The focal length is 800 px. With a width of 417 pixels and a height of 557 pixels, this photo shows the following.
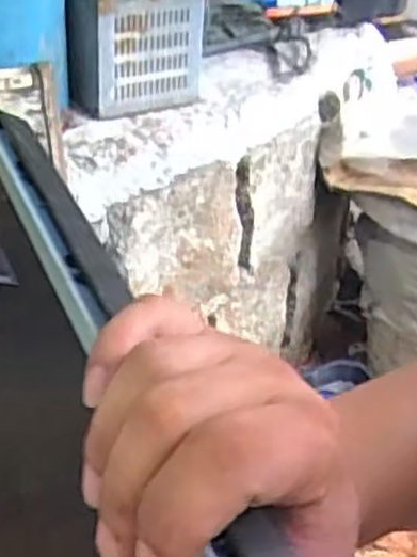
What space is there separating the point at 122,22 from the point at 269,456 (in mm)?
815

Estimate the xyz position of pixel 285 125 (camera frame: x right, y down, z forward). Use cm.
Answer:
(10.5, -21.5, 113.3)

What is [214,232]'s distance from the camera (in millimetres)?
1085

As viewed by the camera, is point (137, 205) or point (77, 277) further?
point (137, 205)

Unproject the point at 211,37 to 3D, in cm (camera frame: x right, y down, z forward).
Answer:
(0.3, -35.6, 118.6)

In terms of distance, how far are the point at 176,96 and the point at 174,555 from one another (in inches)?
33.86

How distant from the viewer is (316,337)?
1547 mm

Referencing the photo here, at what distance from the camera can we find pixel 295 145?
1.179 m

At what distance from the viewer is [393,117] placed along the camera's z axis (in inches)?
51.65

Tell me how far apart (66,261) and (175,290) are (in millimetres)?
780

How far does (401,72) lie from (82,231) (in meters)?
1.581

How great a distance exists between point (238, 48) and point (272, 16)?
0.278ft

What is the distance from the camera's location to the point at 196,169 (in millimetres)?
1021

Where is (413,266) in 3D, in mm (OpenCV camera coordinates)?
(306, -19, 1246)

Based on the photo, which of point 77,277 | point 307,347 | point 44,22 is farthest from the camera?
point 307,347

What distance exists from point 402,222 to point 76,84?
1.781ft

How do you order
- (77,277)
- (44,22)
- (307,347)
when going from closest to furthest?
1. (77,277)
2. (44,22)
3. (307,347)

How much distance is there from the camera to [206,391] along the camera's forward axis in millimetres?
217

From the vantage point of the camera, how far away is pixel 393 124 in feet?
4.284

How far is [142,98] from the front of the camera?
3.217 ft

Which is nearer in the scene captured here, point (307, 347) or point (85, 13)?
point (85, 13)

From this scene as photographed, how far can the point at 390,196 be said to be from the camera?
4.031 ft
